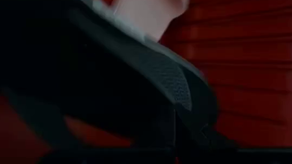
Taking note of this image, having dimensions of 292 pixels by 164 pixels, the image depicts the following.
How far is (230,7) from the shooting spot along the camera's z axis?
0.242 metres

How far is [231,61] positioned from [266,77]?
0.047 m

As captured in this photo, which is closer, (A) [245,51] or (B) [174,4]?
(A) [245,51]

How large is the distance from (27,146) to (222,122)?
0.718 feet

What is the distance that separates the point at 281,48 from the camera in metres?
0.189

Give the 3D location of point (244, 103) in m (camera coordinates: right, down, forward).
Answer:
(0.120, 0.026, 0.205)

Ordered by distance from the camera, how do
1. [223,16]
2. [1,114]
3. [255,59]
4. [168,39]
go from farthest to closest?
1. [168,39]
2. [223,16]
3. [255,59]
4. [1,114]

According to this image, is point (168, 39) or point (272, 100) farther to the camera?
point (168, 39)

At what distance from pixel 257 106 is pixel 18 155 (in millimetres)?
256

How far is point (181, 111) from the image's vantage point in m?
0.090

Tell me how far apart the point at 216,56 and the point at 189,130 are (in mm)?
200

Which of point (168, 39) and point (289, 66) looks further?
point (168, 39)

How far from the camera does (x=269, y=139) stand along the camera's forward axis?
0.592 ft

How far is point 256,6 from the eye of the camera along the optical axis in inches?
8.50

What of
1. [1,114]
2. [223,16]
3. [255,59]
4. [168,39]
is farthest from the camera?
[168,39]

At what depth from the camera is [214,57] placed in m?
0.245

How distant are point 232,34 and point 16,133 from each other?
0.274m

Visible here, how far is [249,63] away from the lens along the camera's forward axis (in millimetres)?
209

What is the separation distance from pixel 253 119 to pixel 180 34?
17.2cm

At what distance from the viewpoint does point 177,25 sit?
302 millimetres

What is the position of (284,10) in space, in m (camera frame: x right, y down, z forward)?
(0.161, -0.084, 0.193)

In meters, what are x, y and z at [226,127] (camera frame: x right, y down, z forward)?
(0.102, 0.057, 0.215)

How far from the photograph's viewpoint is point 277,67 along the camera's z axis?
0.187 metres
